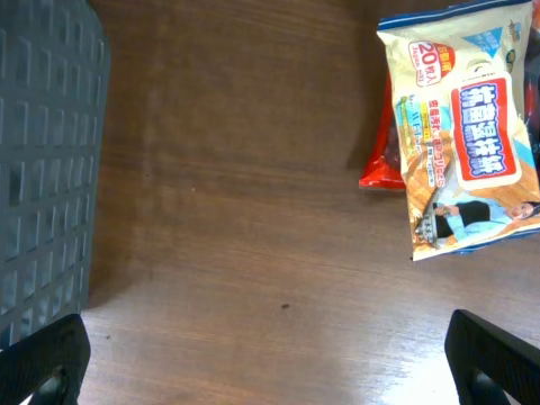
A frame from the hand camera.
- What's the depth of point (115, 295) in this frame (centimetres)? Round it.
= 41
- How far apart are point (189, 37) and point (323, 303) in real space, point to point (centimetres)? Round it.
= 32
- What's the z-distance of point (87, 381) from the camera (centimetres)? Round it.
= 42
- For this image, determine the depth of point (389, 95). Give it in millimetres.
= 361
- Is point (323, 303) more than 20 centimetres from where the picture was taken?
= Yes
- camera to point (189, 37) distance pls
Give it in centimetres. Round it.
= 37
